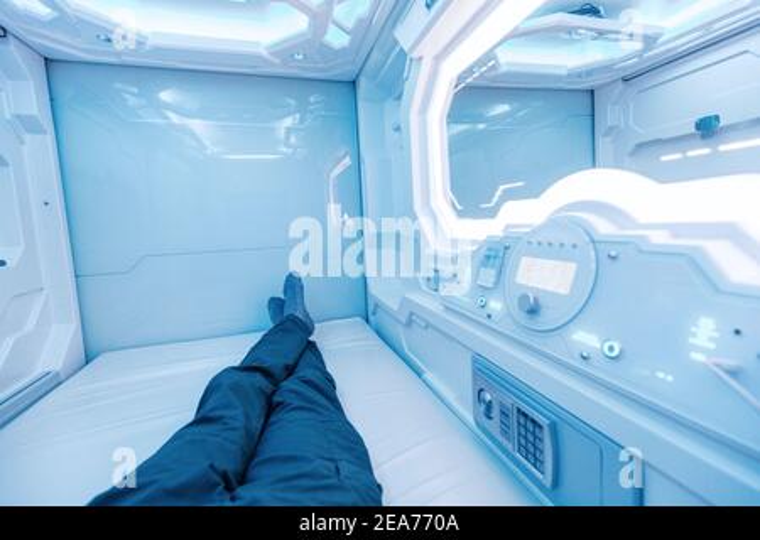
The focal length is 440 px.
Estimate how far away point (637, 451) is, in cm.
69.9
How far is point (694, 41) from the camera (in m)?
1.21
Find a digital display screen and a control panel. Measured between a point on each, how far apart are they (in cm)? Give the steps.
Digital display screen: pixel (546, 274), depth ~ 95.9 cm
Control panel: pixel (551, 274), depth ~ 94.4 cm
Offset across the image ~ 0.5 cm
Depth offset = 95.9 - 94.4 = 1.5 cm
Distance = sqrt(offset across the image**2 + depth offset**2) = sqrt(0.5**2 + 1.5**2) = 1.6 cm
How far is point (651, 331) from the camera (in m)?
0.73
